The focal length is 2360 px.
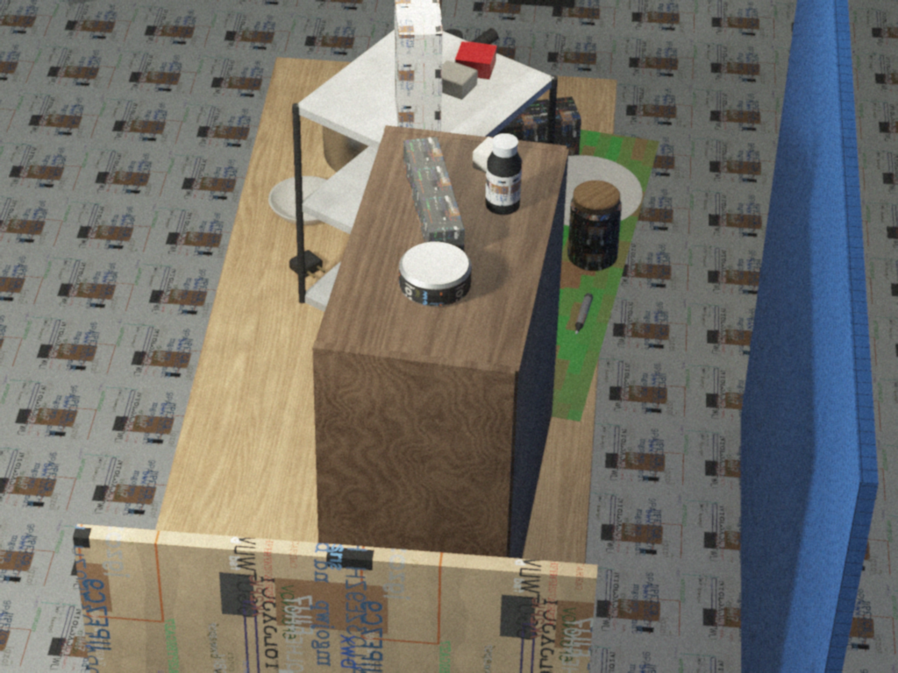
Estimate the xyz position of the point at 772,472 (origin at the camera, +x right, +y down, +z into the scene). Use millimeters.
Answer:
(493, 208, 3605)

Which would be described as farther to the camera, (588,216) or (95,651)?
(588,216)

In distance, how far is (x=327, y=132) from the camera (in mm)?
3679

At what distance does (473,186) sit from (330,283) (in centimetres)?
59.3

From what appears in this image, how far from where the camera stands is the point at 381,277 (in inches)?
110.47

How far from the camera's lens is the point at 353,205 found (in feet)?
11.00

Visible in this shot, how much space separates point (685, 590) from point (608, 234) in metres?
0.85

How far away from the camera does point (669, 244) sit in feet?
15.68

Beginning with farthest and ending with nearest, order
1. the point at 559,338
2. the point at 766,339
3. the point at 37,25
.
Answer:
1. the point at 37,25
2. the point at 766,339
3. the point at 559,338

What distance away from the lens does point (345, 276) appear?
280.6 cm

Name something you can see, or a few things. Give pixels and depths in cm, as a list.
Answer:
- block (477,58): 328.5 cm
- jar (595,225): 347.3 cm

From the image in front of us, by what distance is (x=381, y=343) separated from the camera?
2717 mm

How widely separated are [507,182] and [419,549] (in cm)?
46.3

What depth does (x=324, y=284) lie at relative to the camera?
11.434ft

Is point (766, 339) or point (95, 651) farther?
point (766, 339)

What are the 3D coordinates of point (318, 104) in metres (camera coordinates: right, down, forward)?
(-0.179, -0.318, 3.243)

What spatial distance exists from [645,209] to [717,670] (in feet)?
4.05

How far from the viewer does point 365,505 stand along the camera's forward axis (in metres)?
2.87
